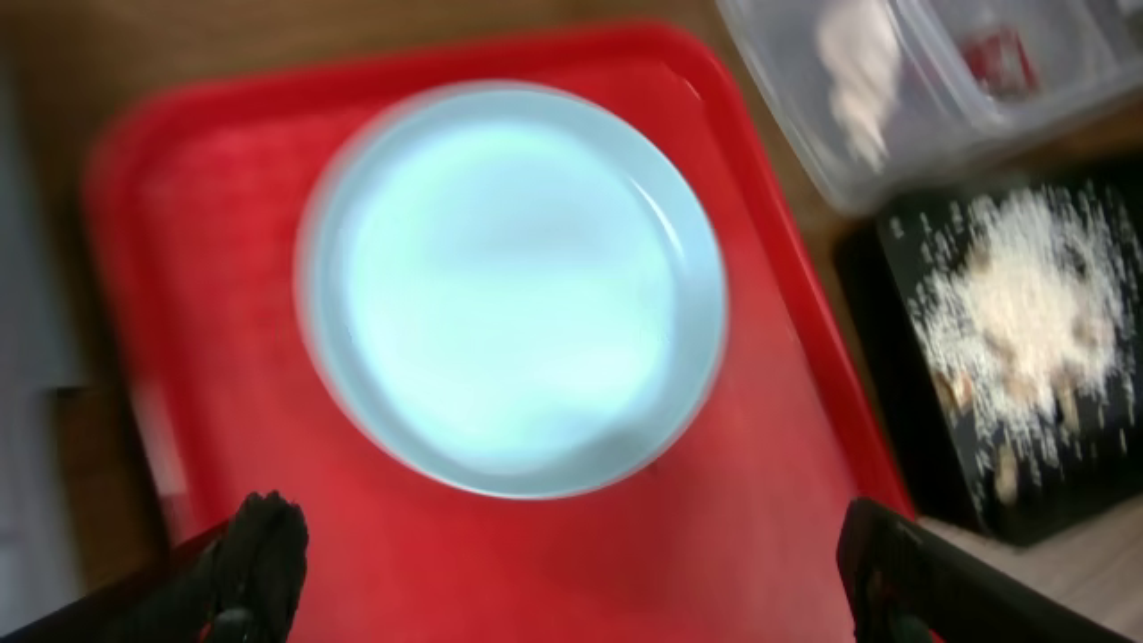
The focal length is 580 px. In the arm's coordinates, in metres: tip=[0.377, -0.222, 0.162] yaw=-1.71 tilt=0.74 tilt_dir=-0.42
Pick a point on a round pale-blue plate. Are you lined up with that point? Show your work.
Round pale-blue plate: pixel (518, 284)
Spot straight below the gripper: (476, 494)
Offset right in the image ≈ 0.016 m
Offset up in the image ≈ 0.094 m
Image right, in the arm's axes = (cos(yaw), sin(yaw)) = (cos(-1.71), sin(-1.71)) = (-0.139, -0.990)
Image up, in the arm's axes = (-sin(yaw), cos(yaw)) = (0.990, -0.139)
Move = offset right * image right + offset up * image up = 0.016 * (-0.139, -0.990) + 0.094 * (0.990, -0.139) = (0.091, -0.029) m
Goal = tip + move = (0.377, -0.222) + (0.091, -0.029) = (0.468, -0.251) m
Distance to move = sqrt(0.091^2 + (-0.029)^2) = 0.096 m
Lined up (within 0.02 m)? 0.096 >= 0.02, so no
